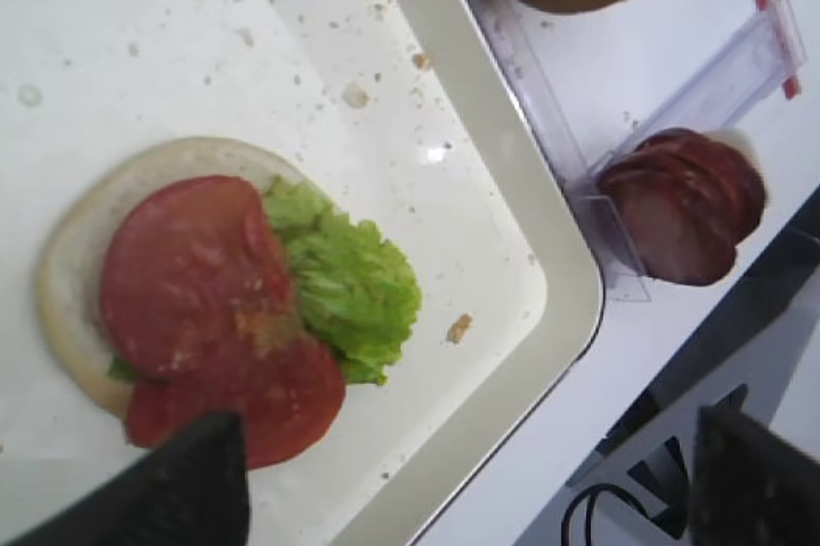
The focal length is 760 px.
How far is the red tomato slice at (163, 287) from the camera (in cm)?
18.9
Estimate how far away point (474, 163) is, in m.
0.292
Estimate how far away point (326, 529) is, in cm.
27.3
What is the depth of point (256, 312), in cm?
21.1
